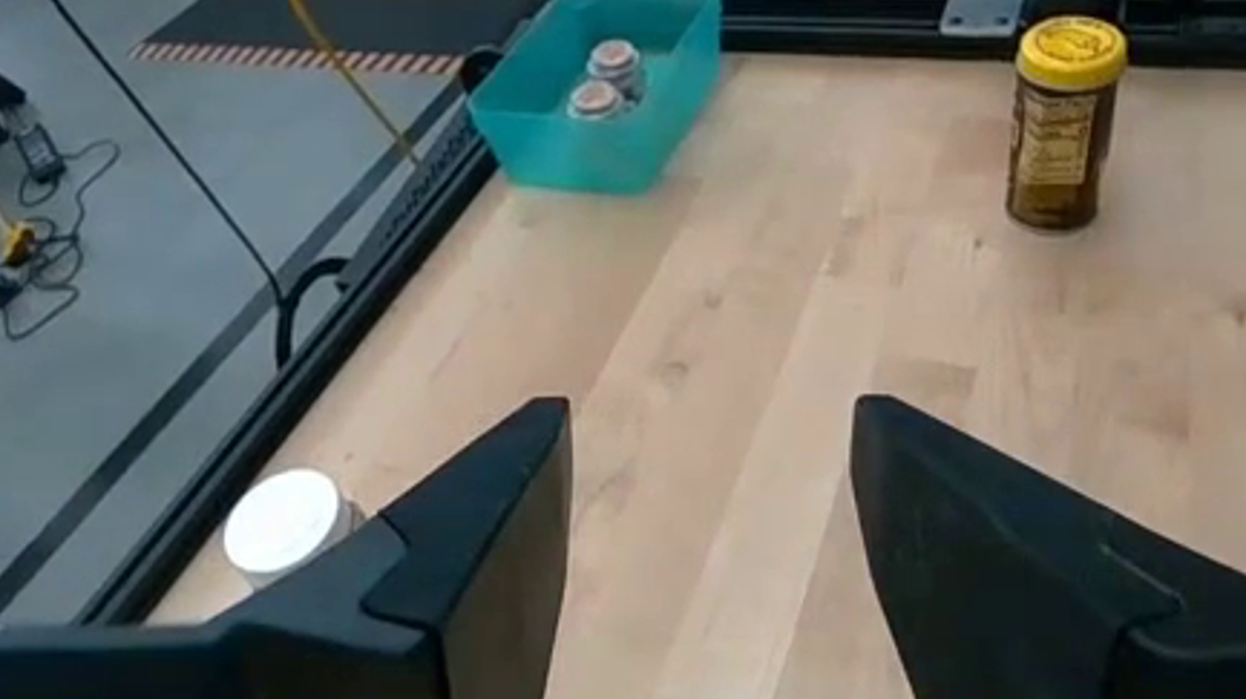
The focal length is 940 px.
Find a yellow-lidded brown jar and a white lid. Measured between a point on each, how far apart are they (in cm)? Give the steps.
Yellow-lidded brown jar: pixel (1074, 47), depth ≈ 45.9 cm
White lid: pixel (286, 522), depth ≈ 34.4 cm
Gap across the image ≈ 40.5 cm
Depth gap = 45.9 - 34.4 = 11.5 cm
Distance = √(gap across the image² + depth gap²) = √(40.5² + 11.5²) = 42.1 cm
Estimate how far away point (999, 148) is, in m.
0.580
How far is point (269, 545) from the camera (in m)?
0.337
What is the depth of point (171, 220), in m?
2.335
